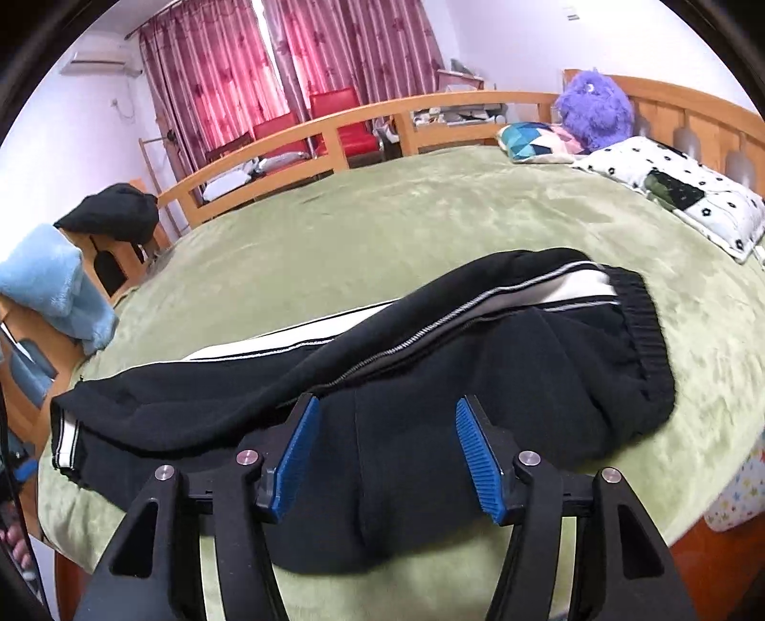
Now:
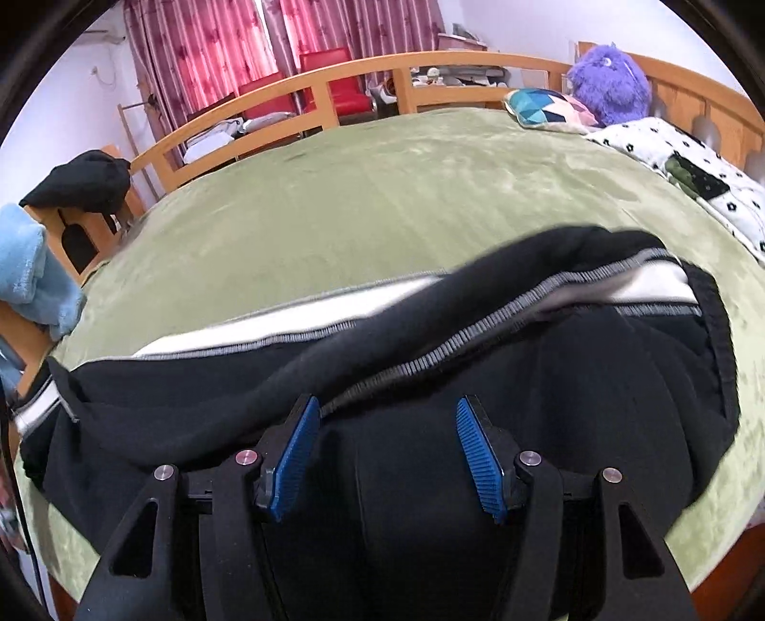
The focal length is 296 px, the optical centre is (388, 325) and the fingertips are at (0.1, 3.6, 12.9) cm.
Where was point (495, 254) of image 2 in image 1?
[445, 276]
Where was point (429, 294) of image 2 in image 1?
[401, 306]
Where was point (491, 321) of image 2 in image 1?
[443, 322]
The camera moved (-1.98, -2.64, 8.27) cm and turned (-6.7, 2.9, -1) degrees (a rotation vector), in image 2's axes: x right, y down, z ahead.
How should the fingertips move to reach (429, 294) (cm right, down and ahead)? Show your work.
In image 1: (401, 306)
Lens distortion: small
With the camera's turn undone = (401, 306) rotated by (6.7, -2.9, 1) degrees = (387, 271)
Disparity in x = 387 − 429 = -42 px
Pixels from centre = 387 − 388 = -1 px
Depth = (focal length × move right − pixels from centre × move ahead) / disparity = (296 × (-1.98) − (-1) × 8.27) / (-42) = (-586.08 − (-8.27)) / (-42) = -577.81 / (-42) = 13.8 cm
Right of the camera = (x − centre x) × depth / focal length = (429 − 388) × 13.8 / 296 = 1.9 cm
Down from the camera = (y − centre y) × depth / focal length = (294 − 325) × 13.8 / 296 = -1.4 cm
From the fingertips = (right, down, depth) − fingertips = (1.9, -1.4, 13.8) − (0.1, 3.6, 12.9) = (1.8, -5.0, 0.9) cm
If I closed now, would that point be between the fingertips? no
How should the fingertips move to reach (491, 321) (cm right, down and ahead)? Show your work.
In image 1: (443, 322)
Lens distortion: small
With the camera's turn undone = (443, 322) rotated by (6.7, -2.9, 1) degrees = (428, 288)
Disparity in x = 428 − 491 = -63 px
Pixels from centre = 428 − 388 = 40 px
Depth = (focal length × move right − pixels from centre × move ahead) / disparity = (296 × (-1.98) − 40 × 8.27) / (-63) = (-586.08 − 330.8) / (-63) = -916.88 / (-63) = 14.6 cm
Right of the camera ≈ 5.3 cm
Down from the camera ≈ -0.2 cm
From the fingertips = (right, down, depth) − fingertips = (5.3, -0.2, 14.6) − (0.1, 3.6, 12.9) = (5.2, -3.8, 1.7) cm
If I closed now, would that point be between the fingertips? no
